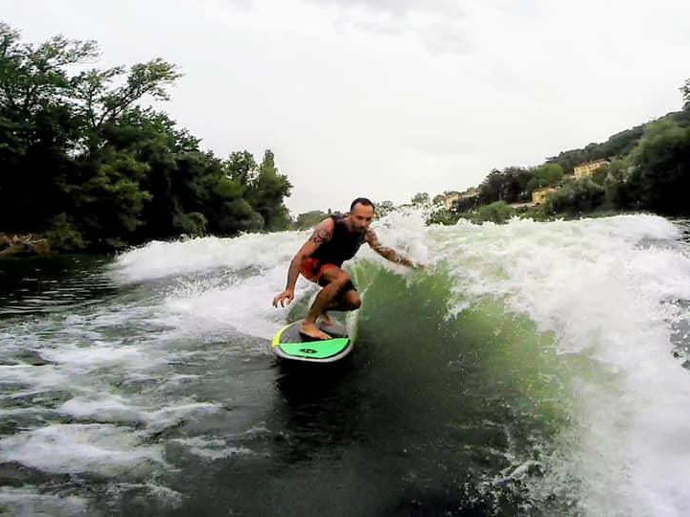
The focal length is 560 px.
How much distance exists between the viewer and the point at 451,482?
3.30m

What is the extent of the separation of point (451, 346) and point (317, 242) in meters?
1.71

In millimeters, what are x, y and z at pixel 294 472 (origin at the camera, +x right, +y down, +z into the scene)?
(-313, 1332, 3464)

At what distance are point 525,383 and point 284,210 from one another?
197 ft

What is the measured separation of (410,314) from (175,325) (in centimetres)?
339

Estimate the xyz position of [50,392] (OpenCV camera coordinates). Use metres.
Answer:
(-2.62, 1.19, 4.97)

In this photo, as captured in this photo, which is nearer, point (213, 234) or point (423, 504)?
point (423, 504)

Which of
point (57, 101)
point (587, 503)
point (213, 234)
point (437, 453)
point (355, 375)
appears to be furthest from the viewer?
point (213, 234)

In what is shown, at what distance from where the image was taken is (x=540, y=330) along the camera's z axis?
527 cm

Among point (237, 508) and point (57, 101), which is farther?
point (57, 101)

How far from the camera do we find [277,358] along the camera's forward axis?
586cm

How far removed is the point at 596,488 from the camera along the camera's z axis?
3165 mm

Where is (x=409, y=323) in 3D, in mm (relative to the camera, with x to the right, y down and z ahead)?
(739, 738, 6340)

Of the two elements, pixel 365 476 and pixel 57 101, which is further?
pixel 57 101

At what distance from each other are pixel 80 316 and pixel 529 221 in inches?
352

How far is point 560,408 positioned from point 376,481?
1613 mm

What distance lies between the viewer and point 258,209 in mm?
60820

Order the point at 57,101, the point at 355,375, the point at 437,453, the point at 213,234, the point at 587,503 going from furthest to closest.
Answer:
the point at 213,234
the point at 57,101
the point at 355,375
the point at 437,453
the point at 587,503

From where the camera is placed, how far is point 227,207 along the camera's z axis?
5102 centimetres

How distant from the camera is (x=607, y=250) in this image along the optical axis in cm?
873

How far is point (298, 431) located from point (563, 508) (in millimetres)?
1866

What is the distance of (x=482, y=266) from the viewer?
688cm

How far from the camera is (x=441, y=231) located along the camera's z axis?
11222mm
